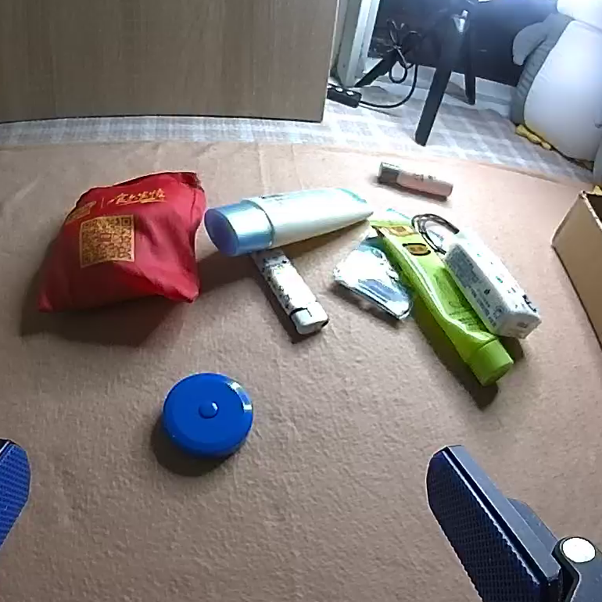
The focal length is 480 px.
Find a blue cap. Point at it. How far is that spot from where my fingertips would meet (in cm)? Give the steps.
Where the fingertips would meet: pixel (229, 427), depth ~ 13.1 cm
Blue cap: pixel (207, 413), depth ~ 26.0 cm
Forward = object depth - fingertip depth = 26.0 - 13.1 = 12.9 cm
Right of the fingertips ~ -1.2 cm
Down from the fingertips ~ 2.6 cm
Straight-line distance = sqrt(forward**2 + right**2 + down**2) = sqrt(12.9**2 + (-1.2)**2 + 2.6**2) = 13.2 cm
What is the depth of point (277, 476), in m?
0.253
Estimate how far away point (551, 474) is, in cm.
25.4
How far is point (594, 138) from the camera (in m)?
0.466
